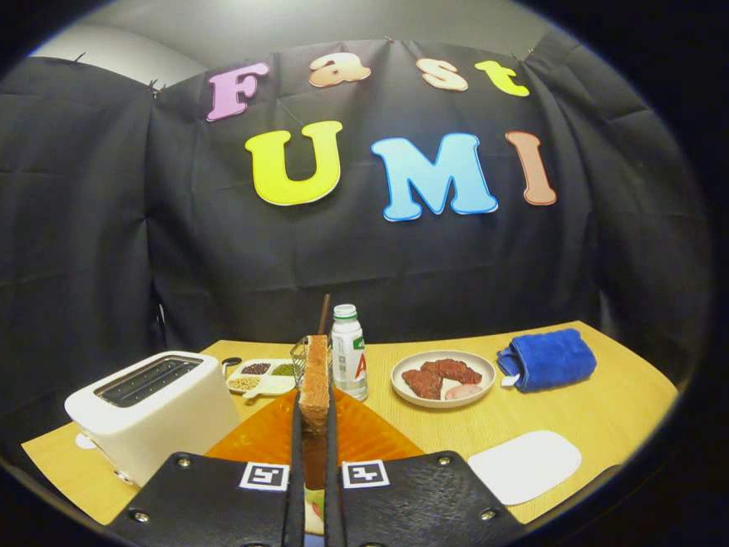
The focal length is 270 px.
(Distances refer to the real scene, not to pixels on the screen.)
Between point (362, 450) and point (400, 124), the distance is 92.2 centimeters.
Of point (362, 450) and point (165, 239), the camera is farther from point (165, 239).
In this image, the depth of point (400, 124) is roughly 74.9 centimeters.
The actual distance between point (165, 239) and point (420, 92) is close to 107.9 centimeters.
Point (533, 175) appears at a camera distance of 74.9 centimeters.
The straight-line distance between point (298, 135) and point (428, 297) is 71.4 centimeters.
